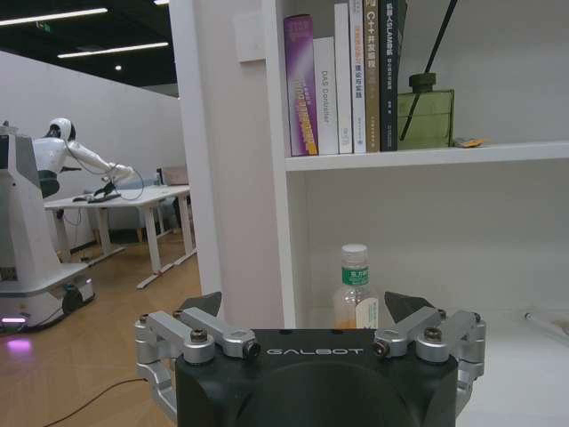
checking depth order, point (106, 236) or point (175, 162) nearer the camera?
Point (106, 236)
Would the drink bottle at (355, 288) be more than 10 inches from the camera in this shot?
Yep
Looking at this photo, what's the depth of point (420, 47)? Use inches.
25.7 inches
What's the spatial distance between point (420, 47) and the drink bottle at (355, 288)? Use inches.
18.4 inches
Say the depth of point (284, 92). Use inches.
20.2 inches
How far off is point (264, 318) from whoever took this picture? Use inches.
32.9 inches
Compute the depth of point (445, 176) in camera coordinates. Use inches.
27.3 inches
